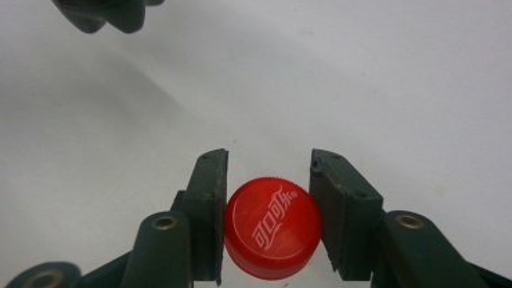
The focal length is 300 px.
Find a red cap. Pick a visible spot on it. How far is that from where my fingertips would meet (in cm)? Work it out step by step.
Where the fingertips would meet: pixel (265, 173), depth ≈ 11.2 cm
Red cap: pixel (271, 219), depth ≈ 8.4 cm
Ahead = object depth − fingertip depth = 8.4 − 11.2 = -2.8 cm
Right of the fingertips ≈ 0.0 cm
Down from the fingertips ≈ 1.1 cm
Straight-line distance = √(ahead² + right² + down²) = √((-2.8)² + 0.0² + 1.1²) = 3.0 cm
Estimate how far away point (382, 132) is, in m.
0.200
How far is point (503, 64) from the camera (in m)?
0.216
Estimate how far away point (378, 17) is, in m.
0.246
